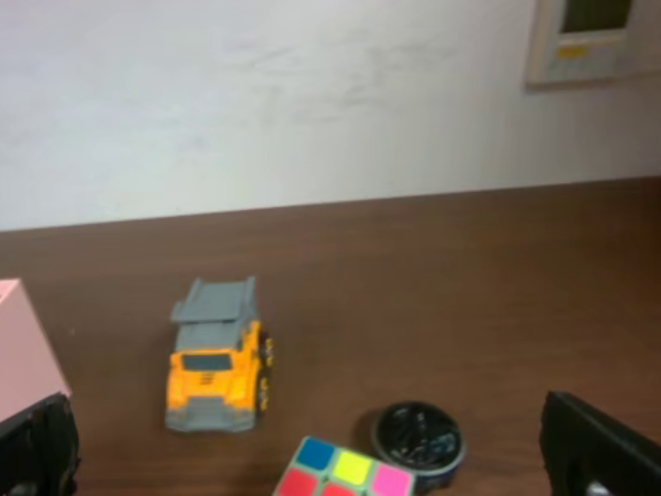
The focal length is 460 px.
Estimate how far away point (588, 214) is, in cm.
55.1
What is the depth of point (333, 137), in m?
0.590
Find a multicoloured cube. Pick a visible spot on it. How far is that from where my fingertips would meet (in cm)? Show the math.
Where the fingertips would meet: at (295, 420), depth ≈ 9.5 cm
Multicoloured cube: at (336, 478), depth ≈ 20.8 cm
Ahead = object depth − fingertip depth = 20.8 − 9.5 = 11.3 cm
Right of the fingertips ≈ 1.8 cm
Down from the fingertips ≈ 6.9 cm
Distance = √(ahead² + right² + down²) = √(11.3² + 1.8² + 6.9²) = 13.4 cm
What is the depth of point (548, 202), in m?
0.591
